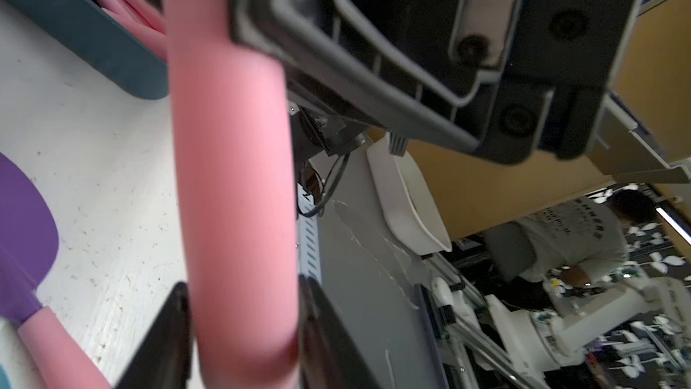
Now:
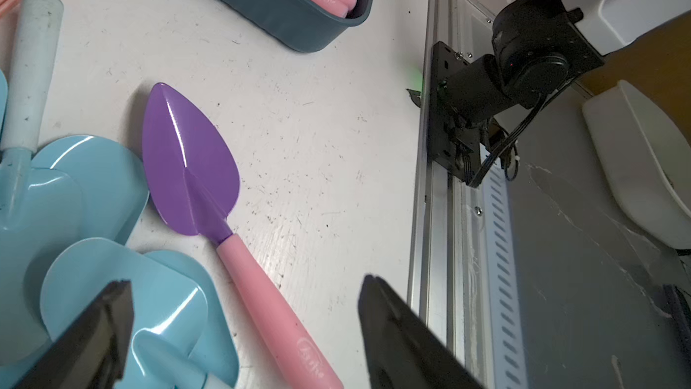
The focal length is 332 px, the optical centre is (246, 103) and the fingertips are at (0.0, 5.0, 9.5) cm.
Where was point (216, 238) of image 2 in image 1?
[18, 317]
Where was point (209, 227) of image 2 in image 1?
[11, 304]
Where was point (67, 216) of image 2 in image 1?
out of view
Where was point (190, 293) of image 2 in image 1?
out of view
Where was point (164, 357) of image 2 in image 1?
out of view
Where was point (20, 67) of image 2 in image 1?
out of view
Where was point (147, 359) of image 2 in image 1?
out of view
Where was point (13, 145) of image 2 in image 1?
out of view
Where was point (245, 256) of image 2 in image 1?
[56, 332]
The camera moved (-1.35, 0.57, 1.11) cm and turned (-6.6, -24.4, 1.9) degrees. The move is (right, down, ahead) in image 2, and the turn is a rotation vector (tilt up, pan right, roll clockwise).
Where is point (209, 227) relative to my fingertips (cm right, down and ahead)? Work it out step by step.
In image 1: (11, 304)
Lens distortion: small, but non-square pixels can throw off triangulation
Estimated depth ≈ 22.1 cm
Right of the camera ≈ -2.5 cm
Down from the camera ≈ 7.7 cm
From the fingertips = (right, down, depth) − fingertips = (-2.5, 7.7, 22.1) − (0.0, 5.0, 9.5) = (-2.5, 2.7, 12.6) cm
Between the fingers? no
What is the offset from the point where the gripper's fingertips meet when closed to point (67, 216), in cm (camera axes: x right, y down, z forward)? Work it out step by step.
In image 1: out of view, so can't triangulate
Estimated depth ≈ 19.3 cm
Right of the camera ≈ -10.4 cm
Down from the camera ≈ 6.2 cm
From the fingertips = (right, down, depth) − fingertips = (-10.4, 6.2, 19.3) − (0.0, 5.0, 9.5) = (-10.4, 1.2, 9.8) cm
Between the fingers? no
